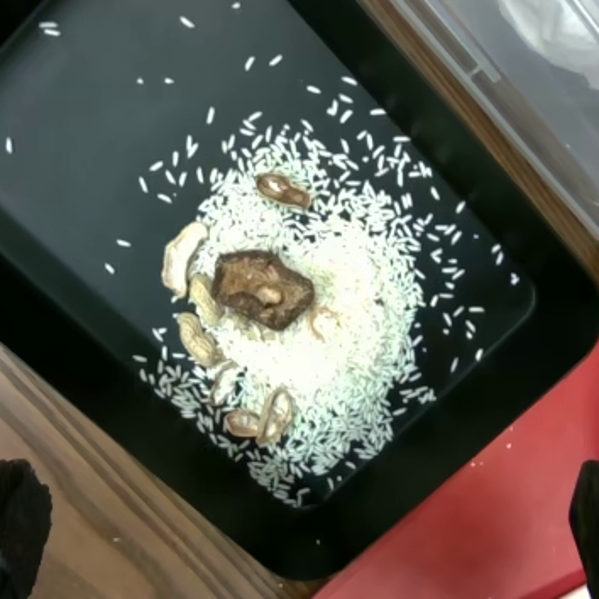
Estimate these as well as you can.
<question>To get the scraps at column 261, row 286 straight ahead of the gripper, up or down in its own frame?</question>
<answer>down</answer>
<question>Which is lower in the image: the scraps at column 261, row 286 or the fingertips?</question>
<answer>the fingertips</answer>
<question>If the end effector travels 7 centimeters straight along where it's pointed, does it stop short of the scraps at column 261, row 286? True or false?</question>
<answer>true</answer>
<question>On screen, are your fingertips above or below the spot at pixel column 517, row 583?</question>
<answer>above</answer>
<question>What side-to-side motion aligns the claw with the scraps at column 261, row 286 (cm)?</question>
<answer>left by 2.0 centimeters</answer>
